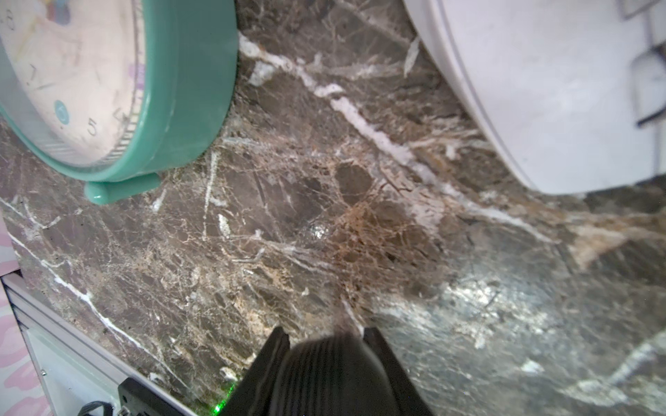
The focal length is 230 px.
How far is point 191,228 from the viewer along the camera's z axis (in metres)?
0.145

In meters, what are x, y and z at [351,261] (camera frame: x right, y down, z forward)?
(0.013, 0.024, 0.112)

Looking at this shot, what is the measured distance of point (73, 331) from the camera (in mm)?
261

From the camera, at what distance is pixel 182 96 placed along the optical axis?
0.281 feet

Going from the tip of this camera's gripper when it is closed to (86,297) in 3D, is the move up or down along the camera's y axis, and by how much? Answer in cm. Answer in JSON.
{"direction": "down", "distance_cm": 3.2}

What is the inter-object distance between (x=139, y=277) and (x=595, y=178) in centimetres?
25.4

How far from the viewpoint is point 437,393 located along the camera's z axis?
0.116 meters

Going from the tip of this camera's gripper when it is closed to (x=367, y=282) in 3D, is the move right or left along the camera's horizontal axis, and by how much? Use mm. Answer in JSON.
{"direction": "right", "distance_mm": 20}

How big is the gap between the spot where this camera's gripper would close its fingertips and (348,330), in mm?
33

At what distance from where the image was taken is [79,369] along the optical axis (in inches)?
11.31

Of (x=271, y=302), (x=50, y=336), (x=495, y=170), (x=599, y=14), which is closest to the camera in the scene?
(x=599, y=14)

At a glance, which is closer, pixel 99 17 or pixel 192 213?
pixel 99 17

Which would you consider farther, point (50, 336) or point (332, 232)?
point (50, 336)

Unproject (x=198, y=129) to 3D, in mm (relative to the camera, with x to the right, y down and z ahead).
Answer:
(-56, -32, 103)

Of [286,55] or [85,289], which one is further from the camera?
[85,289]

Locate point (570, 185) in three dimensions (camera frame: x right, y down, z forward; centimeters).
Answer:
(6.8, -0.6, 6.5)

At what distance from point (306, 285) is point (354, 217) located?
0.156 ft

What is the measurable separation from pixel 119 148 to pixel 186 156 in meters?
0.025

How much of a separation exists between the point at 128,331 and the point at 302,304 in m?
0.196

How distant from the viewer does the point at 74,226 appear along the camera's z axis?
0.194 meters

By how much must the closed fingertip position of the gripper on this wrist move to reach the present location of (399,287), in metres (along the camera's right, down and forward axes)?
(0.034, -0.016, 0.012)

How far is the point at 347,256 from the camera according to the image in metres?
0.112

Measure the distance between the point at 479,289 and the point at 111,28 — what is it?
0.169 meters

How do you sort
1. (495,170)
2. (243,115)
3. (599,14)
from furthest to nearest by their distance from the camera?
(243,115), (495,170), (599,14)

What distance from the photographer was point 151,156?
0.095m

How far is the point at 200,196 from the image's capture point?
0.134m

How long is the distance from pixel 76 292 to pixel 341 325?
0.276 metres
